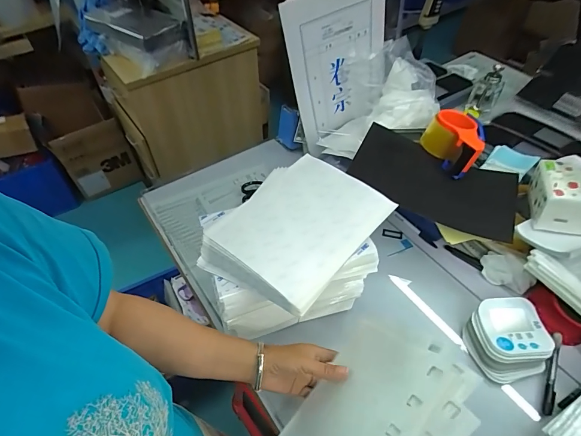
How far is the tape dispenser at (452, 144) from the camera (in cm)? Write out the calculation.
Edge pixels: (433, 117), (476, 160)
Actual size: about 12.5 cm
Apparent size = sqrt((476 - 433)^2 + (160 - 117)^2) = 61 px
Focal length: about 350 px
Depth = focal length * actual size / apparent size = 350 * 12.5 / 61 = 71.7 cm
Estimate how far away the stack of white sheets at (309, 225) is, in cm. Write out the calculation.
Edge pixels: (341, 170), (243, 286)
Actual size: about 22.0 cm
Apparent size = sqrt((341 - 243)^2 + (286 - 170)^2) = 152 px
Depth = focal length * actual size / apparent size = 350 * 22.0 / 152 = 50.7 cm
